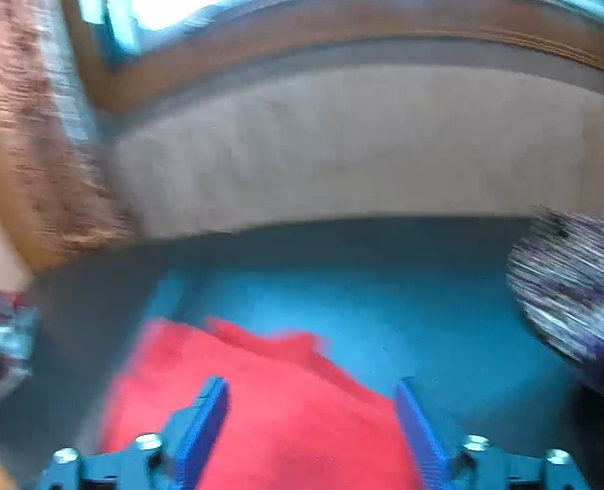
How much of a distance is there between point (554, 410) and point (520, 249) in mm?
234

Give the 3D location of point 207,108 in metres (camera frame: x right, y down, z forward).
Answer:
(-0.217, -0.326, 0.646)

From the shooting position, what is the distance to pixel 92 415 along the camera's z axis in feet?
0.885

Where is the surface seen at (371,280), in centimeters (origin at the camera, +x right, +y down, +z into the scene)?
(8.5, 4.3, 37.2)

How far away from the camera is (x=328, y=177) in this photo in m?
0.680

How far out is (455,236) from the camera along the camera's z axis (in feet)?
1.348

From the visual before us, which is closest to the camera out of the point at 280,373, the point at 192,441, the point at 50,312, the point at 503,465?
the point at 503,465

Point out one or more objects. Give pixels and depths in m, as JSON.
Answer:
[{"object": "sweater", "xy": [272, 447], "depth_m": 0.210}]

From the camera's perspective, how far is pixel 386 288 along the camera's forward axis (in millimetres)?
355

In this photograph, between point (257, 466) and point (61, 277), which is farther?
point (61, 277)

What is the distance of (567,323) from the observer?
8.62 inches

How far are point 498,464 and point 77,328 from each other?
0.585 metres

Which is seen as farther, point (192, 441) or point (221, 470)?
point (221, 470)

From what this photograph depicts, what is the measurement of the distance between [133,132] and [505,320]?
0.896 metres

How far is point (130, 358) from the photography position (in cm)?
33.7

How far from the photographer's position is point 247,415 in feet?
0.785

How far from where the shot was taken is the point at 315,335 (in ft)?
1.046

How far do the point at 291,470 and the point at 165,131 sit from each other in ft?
2.539
